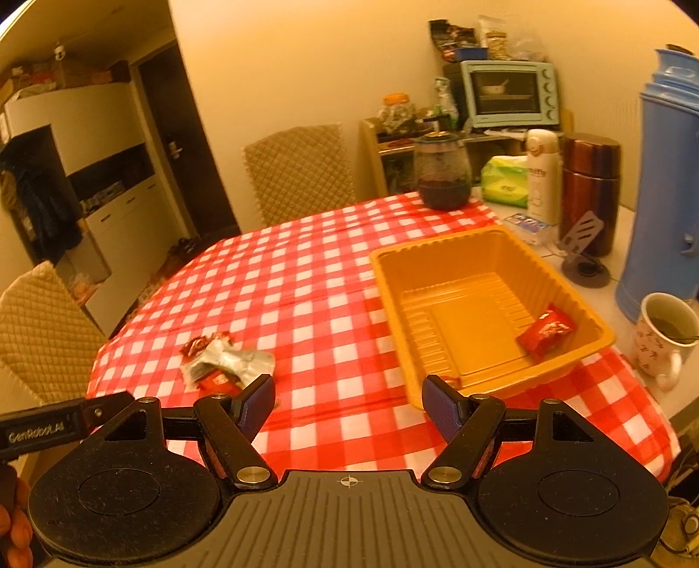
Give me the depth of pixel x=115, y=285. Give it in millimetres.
2030 millimetres.
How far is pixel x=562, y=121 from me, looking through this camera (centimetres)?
106.1 centimetres.
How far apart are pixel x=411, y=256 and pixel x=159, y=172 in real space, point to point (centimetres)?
324.4 centimetres.
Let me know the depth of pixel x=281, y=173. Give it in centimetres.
128.5 centimetres.
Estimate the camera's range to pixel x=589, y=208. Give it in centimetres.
40.8 centimetres.
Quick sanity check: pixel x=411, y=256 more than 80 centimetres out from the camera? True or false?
False.
